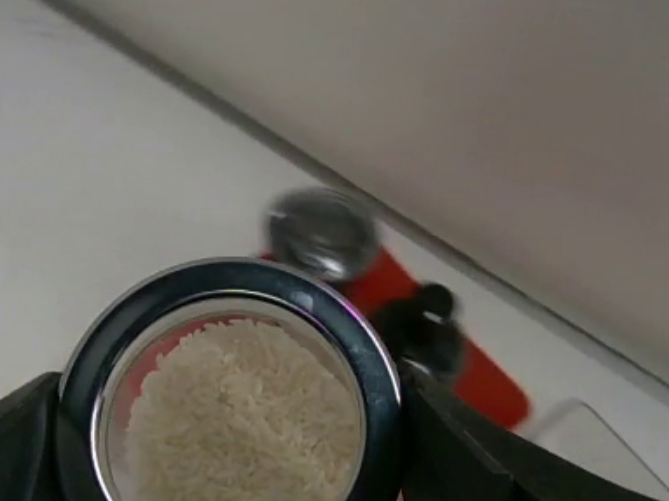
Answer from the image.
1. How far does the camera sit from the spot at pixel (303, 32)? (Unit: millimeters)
524 mm
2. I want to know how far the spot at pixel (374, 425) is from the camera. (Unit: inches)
4.9 in
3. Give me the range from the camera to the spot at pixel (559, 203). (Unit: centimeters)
48.5 cm
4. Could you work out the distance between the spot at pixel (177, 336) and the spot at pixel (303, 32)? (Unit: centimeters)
43.1 cm
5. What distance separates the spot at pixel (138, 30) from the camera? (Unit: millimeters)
628 mm
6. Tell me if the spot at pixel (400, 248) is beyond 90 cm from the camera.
nope
